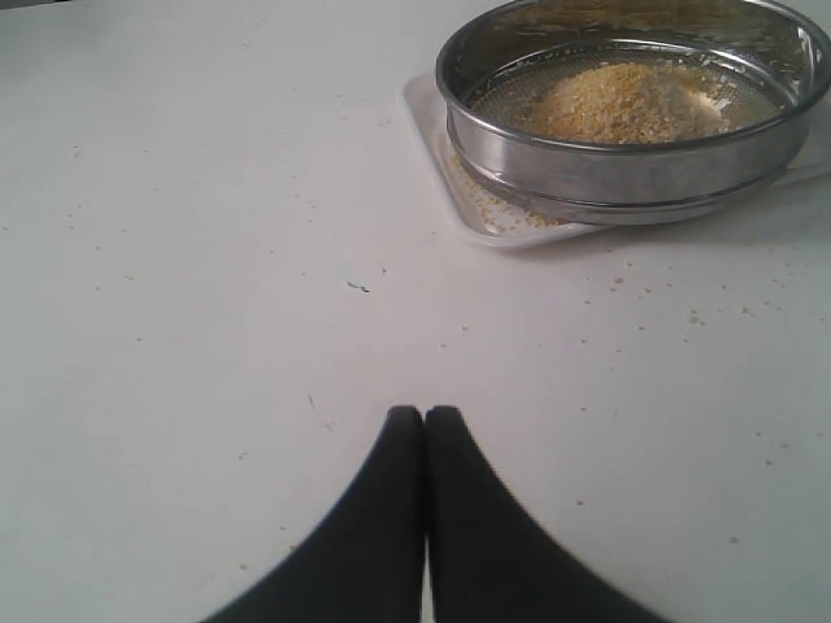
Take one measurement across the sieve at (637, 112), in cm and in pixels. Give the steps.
Physical span ≈ 17.2 cm
Opposite edges: (446, 112), (810, 112)
Apparent span = 810 − 446 = 364 px
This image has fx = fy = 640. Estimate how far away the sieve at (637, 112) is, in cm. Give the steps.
Distance = focal length × physical span ÷ apparent span = 640 × 17.2 ÷ 364 = 30.2 cm
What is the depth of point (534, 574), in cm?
6.7
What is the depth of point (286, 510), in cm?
24.2
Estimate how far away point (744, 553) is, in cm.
21.5
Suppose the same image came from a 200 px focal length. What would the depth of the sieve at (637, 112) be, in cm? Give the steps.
Distance = focal length × physical span ÷ apparent span = 200 × 17.2 ÷ 364 = 9.5 cm
